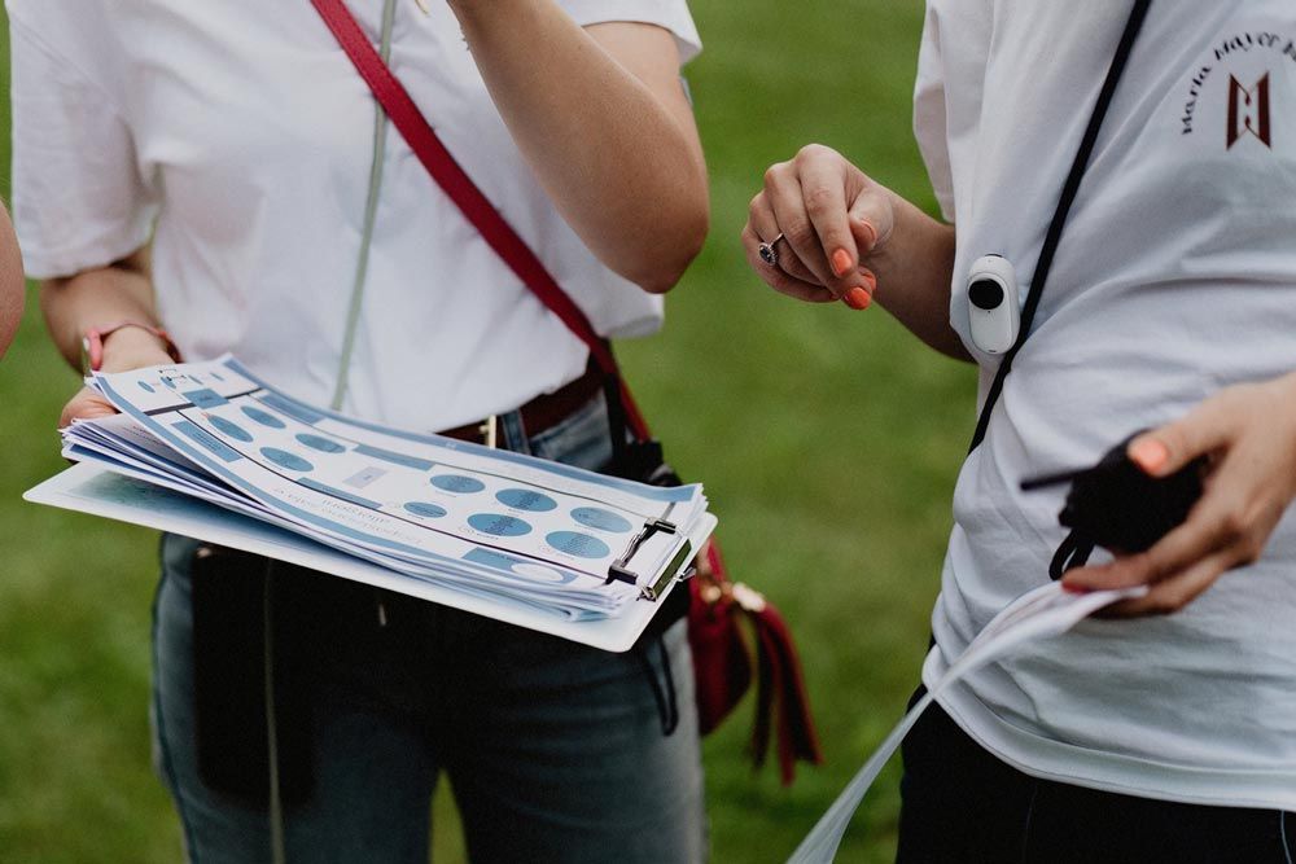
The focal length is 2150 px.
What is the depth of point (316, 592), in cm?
122.3
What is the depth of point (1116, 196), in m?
1.027
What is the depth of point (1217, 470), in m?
0.924
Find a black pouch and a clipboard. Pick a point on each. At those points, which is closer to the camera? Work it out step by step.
Black pouch: pixel (248, 676), depth ≈ 123.6 cm
Clipboard: pixel (319, 556), depth ≈ 104.0 cm
Comparison: 104.0 < 123.6
Answer: clipboard
